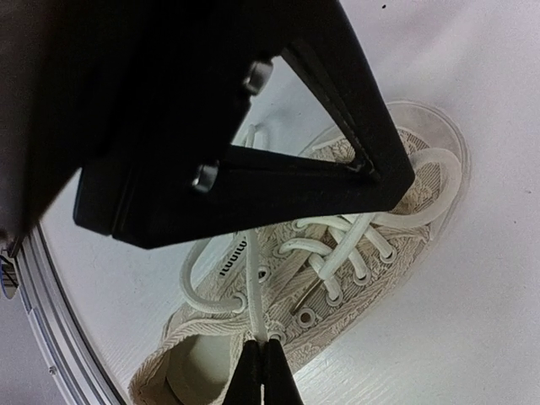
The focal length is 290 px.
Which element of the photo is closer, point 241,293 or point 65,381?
point 241,293

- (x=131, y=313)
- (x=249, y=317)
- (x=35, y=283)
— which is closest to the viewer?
(x=249, y=317)

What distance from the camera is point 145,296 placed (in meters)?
0.23

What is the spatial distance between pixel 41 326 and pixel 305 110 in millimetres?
383

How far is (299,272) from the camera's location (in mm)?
125

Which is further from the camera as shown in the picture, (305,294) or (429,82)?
(429,82)

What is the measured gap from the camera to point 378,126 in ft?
0.21

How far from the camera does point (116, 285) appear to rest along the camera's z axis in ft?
0.80

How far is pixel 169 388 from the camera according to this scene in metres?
0.14

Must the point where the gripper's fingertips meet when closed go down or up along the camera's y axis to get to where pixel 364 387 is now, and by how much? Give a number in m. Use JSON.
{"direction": "down", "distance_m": 0.071}

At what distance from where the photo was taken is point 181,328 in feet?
0.42

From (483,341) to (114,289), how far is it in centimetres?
30.5

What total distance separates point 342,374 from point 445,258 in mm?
100

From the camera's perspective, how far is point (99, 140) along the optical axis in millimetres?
39

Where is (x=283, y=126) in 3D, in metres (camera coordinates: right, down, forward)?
(0.015, -0.058, 0.212)

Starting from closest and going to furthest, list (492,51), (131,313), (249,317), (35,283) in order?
1. (249,317)
2. (492,51)
3. (131,313)
4. (35,283)

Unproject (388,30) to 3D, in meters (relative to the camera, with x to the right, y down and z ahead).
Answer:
(0.102, -0.142, 0.195)

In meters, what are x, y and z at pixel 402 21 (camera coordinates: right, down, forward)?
(0.116, -0.153, 0.193)

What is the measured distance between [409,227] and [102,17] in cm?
13.5

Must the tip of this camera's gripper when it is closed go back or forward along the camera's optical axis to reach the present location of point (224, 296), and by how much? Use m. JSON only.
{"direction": "forward", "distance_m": 0.035}

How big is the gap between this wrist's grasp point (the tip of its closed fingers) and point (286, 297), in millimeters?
30

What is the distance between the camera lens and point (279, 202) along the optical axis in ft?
0.22

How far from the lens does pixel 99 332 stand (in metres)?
0.24

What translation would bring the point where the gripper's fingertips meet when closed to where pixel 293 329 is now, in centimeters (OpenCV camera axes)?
(1.1, 0.4, 2.5)

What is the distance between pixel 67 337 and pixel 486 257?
0.39 metres

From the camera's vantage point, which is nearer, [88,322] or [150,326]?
[150,326]

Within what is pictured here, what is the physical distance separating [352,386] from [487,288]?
0.357ft
